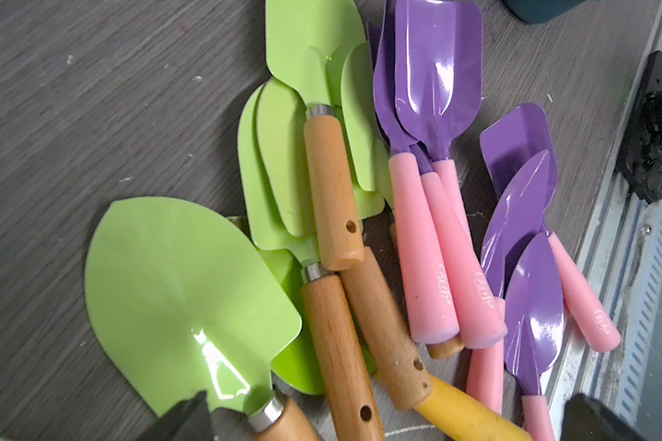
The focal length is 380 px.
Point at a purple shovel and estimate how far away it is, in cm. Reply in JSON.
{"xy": [440, 51], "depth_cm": 25.5}
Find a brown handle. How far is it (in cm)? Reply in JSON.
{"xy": [360, 431], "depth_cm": 17.2}
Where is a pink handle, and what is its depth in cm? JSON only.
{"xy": [432, 317], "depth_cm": 19.0}
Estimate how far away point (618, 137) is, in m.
0.411
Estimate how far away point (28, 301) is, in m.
0.153
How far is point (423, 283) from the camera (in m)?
0.195
